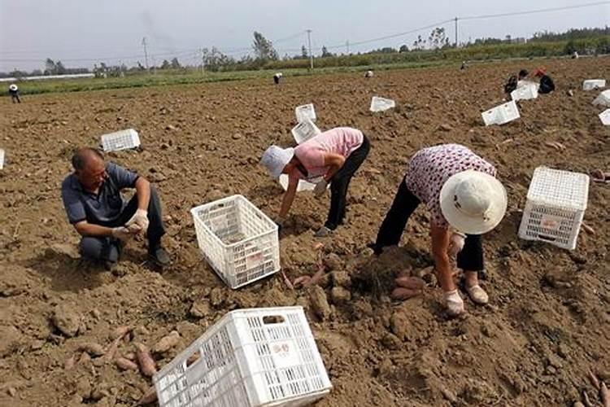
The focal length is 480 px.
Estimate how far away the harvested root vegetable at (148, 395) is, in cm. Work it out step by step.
Endpoints: (155, 387), (136, 406)
Actual size ≈ 13.0 cm
Apparent size = sqrt((155 - 136)^2 + (406 - 387)^2) = 27 px
Depth = focal length * actual size / apparent size = 480 * 13.0 / 27 = 231.1 cm
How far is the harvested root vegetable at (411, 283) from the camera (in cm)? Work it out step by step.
Endpoints: (395, 280), (424, 286)
Actual size ≈ 19.5 cm
Apparent size = sqrt((424 - 395)^2 + (286 - 280)^2) = 30 px
Depth = focal length * actual size / apparent size = 480 * 19.5 / 30 = 312.0 cm
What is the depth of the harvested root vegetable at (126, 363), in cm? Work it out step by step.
Endpoints: (114, 358), (137, 368)
Actual size ≈ 13.5 cm
Apparent size = sqrt((137 - 114)^2 + (368 - 358)^2) = 25 px
Depth = focal length * actual size / apparent size = 480 * 13.5 / 25 = 259.2 cm
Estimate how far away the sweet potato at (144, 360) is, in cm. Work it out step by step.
Endpoints: (136, 342), (152, 377)
Actual size ≈ 20.6 cm
Apparent size = sqrt((152 - 136)^2 + (377 - 342)^2) = 38 px
Depth = focal length * actual size / apparent size = 480 * 20.6 / 38 = 260.2 cm
